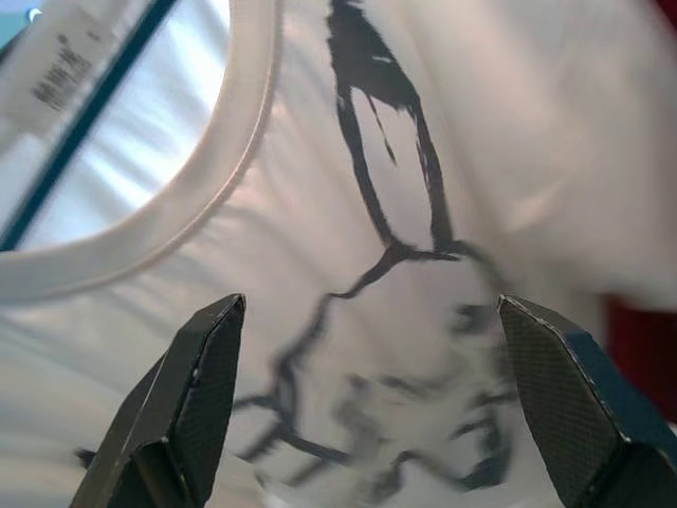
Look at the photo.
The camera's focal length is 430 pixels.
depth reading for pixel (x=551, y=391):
8.7 cm
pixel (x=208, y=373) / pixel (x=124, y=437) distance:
1.8 cm
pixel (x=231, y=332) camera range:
9.7 cm
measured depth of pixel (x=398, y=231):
23.8 cm
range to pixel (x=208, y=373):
8.1 cm
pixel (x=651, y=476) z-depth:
6.5 cm
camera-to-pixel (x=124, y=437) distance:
6.7 cm
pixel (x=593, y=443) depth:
7.3 cm
